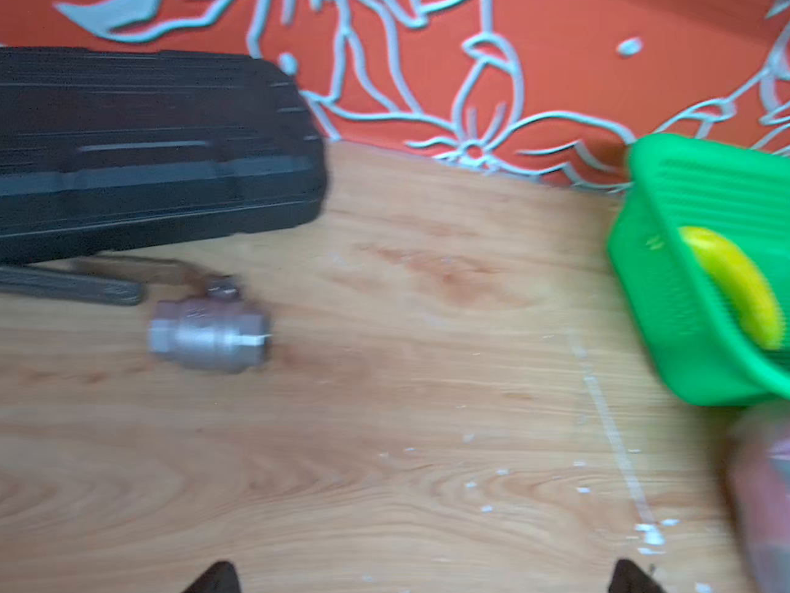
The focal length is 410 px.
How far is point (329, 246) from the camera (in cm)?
36.2
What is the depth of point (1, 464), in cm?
22.8
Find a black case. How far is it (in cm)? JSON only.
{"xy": [73, 151], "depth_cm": 25.8}
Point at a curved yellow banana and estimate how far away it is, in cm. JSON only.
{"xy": [725, 261], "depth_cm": 43.9}
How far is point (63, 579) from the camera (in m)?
0.21
